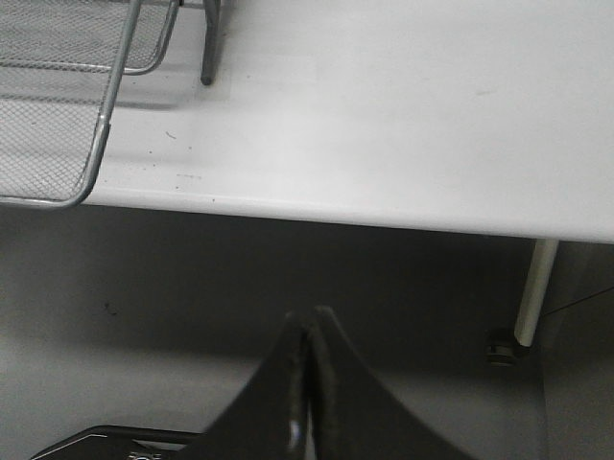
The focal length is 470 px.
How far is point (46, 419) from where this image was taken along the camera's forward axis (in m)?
0.99

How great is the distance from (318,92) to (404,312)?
736 millimetres

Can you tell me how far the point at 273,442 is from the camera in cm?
6.3

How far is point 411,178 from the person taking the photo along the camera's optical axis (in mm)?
386

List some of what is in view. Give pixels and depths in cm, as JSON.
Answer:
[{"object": "table leg", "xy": [534, 292], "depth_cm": 86.3}]

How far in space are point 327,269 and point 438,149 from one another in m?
0.71

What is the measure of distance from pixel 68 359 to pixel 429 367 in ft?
2.55

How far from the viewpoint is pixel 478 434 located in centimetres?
95.0

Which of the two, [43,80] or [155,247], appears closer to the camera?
[43,80]

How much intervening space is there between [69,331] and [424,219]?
95.5 centimetres

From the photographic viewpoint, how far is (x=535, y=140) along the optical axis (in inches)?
15.66

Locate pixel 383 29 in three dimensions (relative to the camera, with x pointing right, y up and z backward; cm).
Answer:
(7.4, 17.6, -44.1)

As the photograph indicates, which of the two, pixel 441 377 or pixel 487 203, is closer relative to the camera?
pixel 487 203

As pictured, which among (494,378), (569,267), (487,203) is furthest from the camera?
(494,378)

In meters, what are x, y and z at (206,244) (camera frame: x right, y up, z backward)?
(-0.229, -0.061, -1.113)

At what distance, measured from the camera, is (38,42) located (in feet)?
1.36

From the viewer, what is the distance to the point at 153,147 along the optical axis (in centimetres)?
39.7

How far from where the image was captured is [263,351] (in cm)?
103.3
